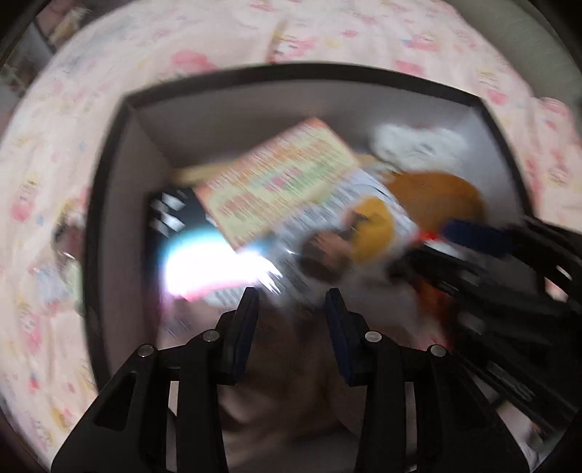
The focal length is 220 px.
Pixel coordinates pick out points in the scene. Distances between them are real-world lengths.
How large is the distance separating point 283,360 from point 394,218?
0.115 metres

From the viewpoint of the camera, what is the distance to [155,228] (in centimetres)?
13.9

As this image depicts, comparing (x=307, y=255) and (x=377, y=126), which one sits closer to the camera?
(x=307, y=255)

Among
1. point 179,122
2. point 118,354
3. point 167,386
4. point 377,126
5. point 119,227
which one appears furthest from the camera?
point 377,126

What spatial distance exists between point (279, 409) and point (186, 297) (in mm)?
90

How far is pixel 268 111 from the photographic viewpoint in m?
0.143

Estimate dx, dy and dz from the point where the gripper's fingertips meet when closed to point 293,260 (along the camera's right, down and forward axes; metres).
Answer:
(0.003, -0.021, 0.005)

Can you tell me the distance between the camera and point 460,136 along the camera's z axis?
0.519 ft

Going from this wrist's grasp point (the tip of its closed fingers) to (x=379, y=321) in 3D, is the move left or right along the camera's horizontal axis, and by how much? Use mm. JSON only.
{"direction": "right", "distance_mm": 54}

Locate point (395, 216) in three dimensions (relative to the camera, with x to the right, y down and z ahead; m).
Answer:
(0.072, -0.015, 0.139)

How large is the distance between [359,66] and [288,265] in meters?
0.139

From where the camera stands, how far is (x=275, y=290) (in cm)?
13.2

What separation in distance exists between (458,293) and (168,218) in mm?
177

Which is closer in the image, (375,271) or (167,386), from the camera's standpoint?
(167,386)

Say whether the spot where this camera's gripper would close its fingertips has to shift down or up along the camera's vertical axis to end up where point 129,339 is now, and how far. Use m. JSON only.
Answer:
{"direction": "down", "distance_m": 0.025}

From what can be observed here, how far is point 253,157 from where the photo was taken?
0.152 m

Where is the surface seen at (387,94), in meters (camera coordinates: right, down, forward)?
(0.073, -0.107, 0.131)

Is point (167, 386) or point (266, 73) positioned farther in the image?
point (266, 73)

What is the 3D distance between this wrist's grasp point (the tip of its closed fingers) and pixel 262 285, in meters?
0.017

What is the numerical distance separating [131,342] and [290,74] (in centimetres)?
19.2

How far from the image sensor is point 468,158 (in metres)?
0.160

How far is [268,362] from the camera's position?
11.7 centimetres

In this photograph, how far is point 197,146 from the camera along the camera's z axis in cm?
16.5

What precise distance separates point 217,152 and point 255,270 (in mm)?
110

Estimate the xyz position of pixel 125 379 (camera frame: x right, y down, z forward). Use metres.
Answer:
(-0.056, 0.048, 0.049)

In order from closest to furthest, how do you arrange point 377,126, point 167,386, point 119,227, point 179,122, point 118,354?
point 167,386, point 118,354, point 119,227, point 179,122, point 377,126

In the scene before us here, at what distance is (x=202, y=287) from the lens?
131mm
